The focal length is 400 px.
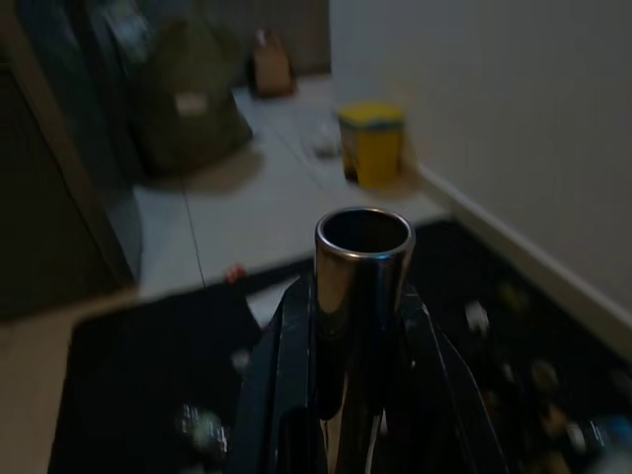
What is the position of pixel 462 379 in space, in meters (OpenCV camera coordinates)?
(0.025, 0.024, 0.068)

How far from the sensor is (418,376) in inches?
2.66

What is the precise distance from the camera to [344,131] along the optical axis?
1336 millimetres

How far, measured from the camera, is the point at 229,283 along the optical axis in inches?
39.74

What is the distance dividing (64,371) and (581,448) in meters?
0.97

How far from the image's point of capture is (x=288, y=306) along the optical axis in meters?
0.08

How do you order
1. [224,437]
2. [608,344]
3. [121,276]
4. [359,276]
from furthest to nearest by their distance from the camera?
[121,276] → [608,344] → [224,437] → [359,276]

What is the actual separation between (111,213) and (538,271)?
3.299ft

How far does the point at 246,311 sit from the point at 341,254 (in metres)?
0.89

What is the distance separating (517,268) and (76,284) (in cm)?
107.6

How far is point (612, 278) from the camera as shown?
78.6 cm

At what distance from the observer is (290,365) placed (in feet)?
0.22

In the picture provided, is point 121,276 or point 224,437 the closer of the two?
point 224,437

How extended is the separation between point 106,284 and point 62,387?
0.837 feet

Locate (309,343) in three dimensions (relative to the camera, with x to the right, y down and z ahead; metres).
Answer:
(-0.002, 0.020, 0.073)

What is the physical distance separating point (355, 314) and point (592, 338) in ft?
3.13

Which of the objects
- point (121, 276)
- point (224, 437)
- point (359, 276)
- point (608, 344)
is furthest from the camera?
point (121, 276)

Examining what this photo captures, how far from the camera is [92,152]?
897mm

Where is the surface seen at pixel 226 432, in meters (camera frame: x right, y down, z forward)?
(-0.154, 0.328, 0.666)

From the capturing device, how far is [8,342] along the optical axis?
901 mm

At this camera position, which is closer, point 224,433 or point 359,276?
point 359,276

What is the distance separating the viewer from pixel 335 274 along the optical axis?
0.234ft
